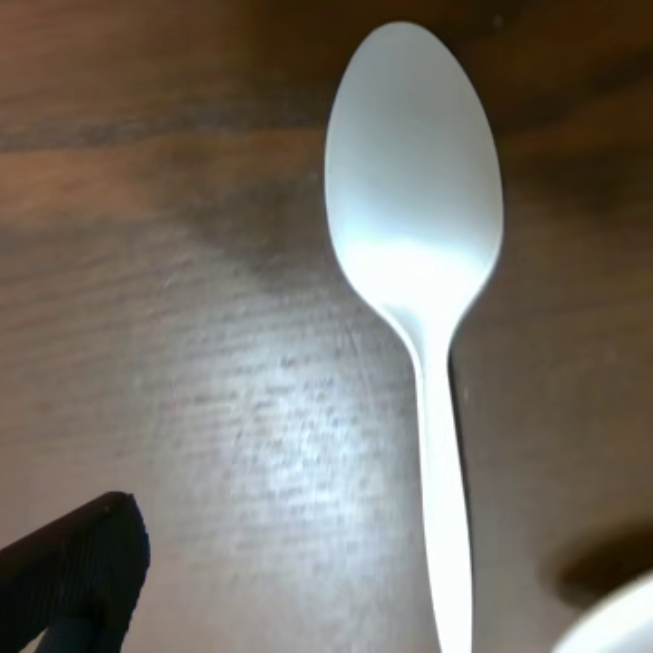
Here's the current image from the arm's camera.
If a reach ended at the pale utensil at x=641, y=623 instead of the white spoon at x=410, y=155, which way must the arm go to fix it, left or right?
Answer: left
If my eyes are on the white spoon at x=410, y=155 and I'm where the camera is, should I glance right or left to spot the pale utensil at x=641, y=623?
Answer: right
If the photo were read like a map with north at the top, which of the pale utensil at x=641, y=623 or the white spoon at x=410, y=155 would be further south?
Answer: the pale utensil
